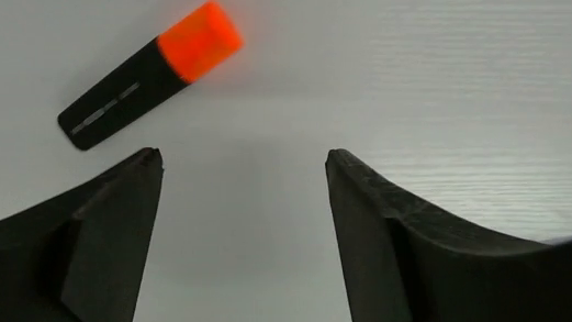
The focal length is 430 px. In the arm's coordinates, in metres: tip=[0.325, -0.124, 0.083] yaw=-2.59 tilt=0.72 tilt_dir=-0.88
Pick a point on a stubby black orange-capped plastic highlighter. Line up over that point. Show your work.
Stubby black orange-capped plastic highlighter: pixel (204, 37)
Where the gripper would land: (263, 117)
Error right in the picture ≈ -0.024 m
Error up in the picture ≈ 0.039 m
Picture right, in the arm's axes = (cos(yaw), sin(yaw)) = (cos(-2.59), sin(-2.59)) = (-0.852, -0.524)
Picture up, in the arm's axes = (-sin(yaw), cos(yaw)) = (0.524, -0.852)
Move = error right · picture right + error up · picture up = -0.024 · (-0.852, -0.524) + 0.039 · (0.524, -0.852) = (0.041, -0.021) m
Goal = tip + move = (0.325, -0.124) + (0.041, -0.021) = (0.366, -0.145) m
Length of the move = √(0.041² + (-0.021)²) = 0.046 m
Already lined up (within 0.02 m)? 0.046 ≥ 0.02, so no
